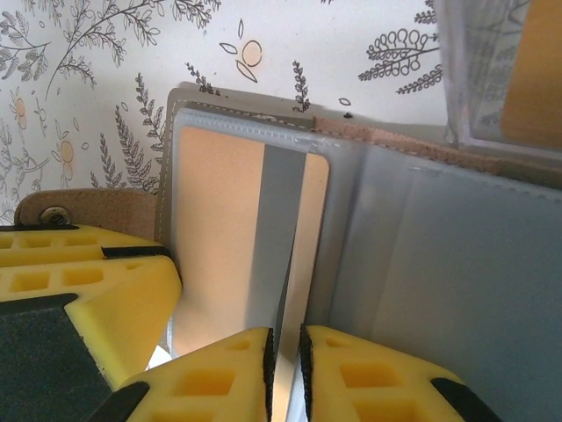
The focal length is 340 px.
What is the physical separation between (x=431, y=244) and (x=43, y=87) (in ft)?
0.663

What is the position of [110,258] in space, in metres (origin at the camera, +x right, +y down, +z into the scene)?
(-0.058, 0.016, 0.113)

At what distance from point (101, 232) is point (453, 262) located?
0.380ft

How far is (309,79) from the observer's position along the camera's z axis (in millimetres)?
90

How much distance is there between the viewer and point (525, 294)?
61 mm

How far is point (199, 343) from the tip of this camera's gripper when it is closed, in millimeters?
44

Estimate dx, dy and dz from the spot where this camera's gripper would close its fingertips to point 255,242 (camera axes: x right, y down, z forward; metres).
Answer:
(-0.009, -0.027, 0.002)

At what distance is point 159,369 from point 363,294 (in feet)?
0.156

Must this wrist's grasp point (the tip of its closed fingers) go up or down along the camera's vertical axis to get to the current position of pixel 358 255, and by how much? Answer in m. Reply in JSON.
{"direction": "up", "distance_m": 0.025}

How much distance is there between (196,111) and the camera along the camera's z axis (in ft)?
0.341

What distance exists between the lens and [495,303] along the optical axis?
6.4 centimetres

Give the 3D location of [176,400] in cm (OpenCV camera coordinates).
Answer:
(-1.9, 3.3, 5.9)

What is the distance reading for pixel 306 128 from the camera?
0.087m

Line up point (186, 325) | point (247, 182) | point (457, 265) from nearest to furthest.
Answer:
point (457, 265), point (247, 182), point (186, 325)

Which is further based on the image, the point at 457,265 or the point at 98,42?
the point at 98,42

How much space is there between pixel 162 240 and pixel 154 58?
6.6 centimetres

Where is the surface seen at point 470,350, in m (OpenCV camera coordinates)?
(0.037, 0.028, 0.068)

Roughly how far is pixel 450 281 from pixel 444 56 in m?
0.047

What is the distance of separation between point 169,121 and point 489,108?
100 millimetres

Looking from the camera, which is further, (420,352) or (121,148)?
(121,148)

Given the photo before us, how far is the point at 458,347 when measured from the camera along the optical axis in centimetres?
6.9

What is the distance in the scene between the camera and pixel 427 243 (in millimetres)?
70

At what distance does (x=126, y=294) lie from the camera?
9.4 centimetres

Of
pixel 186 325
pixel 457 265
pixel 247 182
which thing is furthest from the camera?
pixel 186 325

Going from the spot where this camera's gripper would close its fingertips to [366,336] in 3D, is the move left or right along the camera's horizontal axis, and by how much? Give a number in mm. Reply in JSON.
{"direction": "right", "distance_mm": 19}

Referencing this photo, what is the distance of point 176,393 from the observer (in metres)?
0.063

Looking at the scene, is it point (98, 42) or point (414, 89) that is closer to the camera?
point (414, 89)
